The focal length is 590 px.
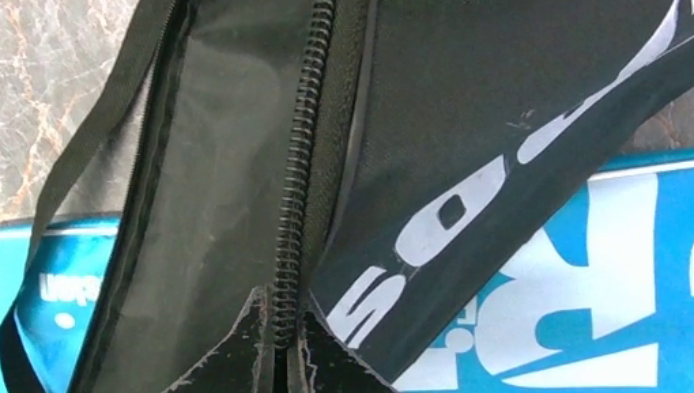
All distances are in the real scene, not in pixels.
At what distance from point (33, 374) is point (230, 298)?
0.427 ft

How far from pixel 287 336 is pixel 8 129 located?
27.1 centimetres

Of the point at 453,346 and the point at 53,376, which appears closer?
the point at 453,346

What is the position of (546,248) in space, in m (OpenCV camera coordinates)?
(0.089, 0.024, 0.273)

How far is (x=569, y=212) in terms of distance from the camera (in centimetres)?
26.9

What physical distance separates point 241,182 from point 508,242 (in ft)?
0.398

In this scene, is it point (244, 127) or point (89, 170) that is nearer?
point (244, 127)

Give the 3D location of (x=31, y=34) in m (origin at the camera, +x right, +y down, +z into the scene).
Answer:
(-0.163, -0.084, 0.295)

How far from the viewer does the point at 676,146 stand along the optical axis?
273 millimetres

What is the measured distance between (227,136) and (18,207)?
135 millimetres

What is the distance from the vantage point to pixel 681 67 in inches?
9.56

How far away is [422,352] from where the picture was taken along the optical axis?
0.259 meters

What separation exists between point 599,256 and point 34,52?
29.4 cm

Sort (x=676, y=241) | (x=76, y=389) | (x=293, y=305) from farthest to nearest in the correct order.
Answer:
(x=76, y=389), (x=676, y=241), (x=293, y=305)

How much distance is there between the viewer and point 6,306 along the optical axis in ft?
0.987

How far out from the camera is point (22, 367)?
0.302 meters

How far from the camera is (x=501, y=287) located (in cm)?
27.7

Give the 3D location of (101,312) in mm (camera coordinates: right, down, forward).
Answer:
(-128, 60, 293)

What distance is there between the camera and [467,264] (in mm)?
243

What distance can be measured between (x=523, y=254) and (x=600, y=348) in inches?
2.27

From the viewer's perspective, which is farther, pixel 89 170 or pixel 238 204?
pixel 89 170

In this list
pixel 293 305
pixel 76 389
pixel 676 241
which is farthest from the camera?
pixel 76 389

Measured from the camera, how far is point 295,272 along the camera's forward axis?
4.66 inches
